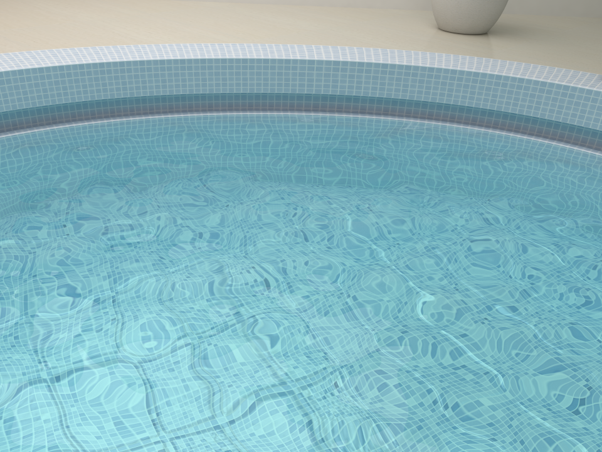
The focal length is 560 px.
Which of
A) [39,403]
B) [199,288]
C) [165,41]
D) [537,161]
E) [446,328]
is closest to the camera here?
[39,403]

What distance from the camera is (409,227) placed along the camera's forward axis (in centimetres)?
225

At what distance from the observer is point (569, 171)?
2.81m

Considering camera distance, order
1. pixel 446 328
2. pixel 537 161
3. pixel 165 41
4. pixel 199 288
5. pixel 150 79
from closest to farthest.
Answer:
pixel 446 328 → pixel 199 288 → pixel 537 161 → pixel 150 79 → pixel 165 41

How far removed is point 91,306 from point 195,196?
2.59 ft

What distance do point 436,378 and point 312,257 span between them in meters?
0.67

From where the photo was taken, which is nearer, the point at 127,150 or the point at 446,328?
the point at 446,328

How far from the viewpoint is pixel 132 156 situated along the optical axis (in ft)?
8.96

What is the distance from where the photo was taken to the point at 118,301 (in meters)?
1.75

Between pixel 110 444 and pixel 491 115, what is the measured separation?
2.81 metres

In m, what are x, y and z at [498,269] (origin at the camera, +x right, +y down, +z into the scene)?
(0.71, 0.16, 2.01)

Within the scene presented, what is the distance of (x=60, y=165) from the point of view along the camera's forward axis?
2.60m

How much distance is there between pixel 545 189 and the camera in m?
2.61

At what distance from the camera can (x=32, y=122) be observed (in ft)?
9.87

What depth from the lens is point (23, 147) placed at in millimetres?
2762

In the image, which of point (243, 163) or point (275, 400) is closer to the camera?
point (275, 400)

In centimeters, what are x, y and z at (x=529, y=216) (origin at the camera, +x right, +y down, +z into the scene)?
(97, -4, 238)

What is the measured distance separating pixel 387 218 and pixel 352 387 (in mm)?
960

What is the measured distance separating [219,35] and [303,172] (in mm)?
1846

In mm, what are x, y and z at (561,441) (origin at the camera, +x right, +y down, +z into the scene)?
(639, 528, 1370)

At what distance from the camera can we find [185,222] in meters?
2.20

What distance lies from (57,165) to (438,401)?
203cm

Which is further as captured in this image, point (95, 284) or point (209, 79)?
point (209, 79)
